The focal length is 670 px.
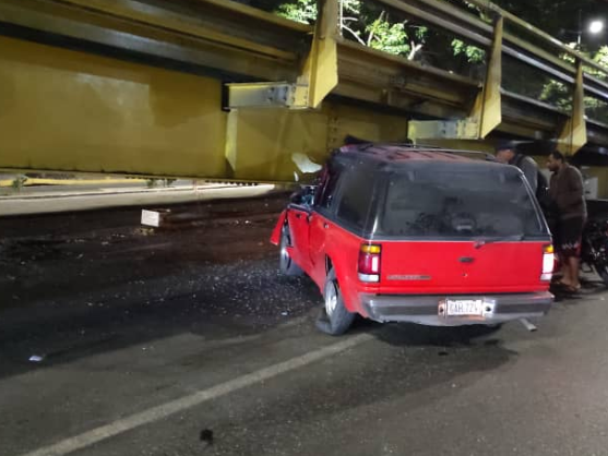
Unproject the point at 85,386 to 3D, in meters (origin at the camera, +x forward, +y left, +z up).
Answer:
(4.89, 1.53, -1.11)

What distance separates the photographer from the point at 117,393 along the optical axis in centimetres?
477

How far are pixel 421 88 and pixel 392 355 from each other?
357 cm

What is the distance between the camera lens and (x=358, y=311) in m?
5.36

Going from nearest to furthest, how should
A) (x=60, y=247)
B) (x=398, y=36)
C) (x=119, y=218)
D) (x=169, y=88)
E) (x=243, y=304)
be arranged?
(x=169, y=88)
(x=243, y=304)
(x=60, y=247)
(x=119, y=218)
(x=398, y=36)

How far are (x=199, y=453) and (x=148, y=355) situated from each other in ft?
6.15

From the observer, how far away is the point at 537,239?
17.9ft

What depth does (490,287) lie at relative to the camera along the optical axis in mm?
5379

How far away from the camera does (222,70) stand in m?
5.91

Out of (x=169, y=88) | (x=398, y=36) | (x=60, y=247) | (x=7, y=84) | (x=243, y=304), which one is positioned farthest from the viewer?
(x=398, y=36)

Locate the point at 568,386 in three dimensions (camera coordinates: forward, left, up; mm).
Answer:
(4845, -1960, -1178)

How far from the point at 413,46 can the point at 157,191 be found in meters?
8.67

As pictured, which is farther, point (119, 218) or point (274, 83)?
point (119, 218)

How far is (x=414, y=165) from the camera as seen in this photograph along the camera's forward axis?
5.44 meters

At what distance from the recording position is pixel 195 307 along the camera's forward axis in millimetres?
7183

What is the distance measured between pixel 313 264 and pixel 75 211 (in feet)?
26.6

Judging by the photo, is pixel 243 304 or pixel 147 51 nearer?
pixel 147 51

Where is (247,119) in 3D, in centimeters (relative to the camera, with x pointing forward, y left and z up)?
(639, 54, 104)

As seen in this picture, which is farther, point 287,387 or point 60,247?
point 60,247

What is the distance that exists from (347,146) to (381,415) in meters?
3.03

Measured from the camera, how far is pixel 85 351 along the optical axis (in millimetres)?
5689

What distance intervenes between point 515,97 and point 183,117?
5.51m

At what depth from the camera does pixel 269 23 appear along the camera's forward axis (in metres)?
5.79
